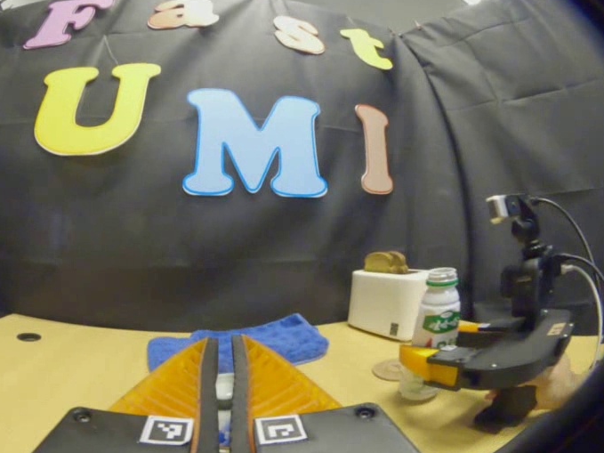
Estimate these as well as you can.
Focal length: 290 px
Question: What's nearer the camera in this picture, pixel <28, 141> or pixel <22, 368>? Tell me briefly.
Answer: That would be pixel <22, 368>.

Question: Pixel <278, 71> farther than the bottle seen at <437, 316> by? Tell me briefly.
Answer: About 44.4 cm further away.

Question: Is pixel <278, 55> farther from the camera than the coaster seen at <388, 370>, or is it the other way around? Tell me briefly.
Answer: Probably pixel <278, 55>.

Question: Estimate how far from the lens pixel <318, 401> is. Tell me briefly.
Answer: Depth: 7.5 cm.

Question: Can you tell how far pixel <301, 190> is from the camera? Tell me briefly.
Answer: That's 71.9 cm.

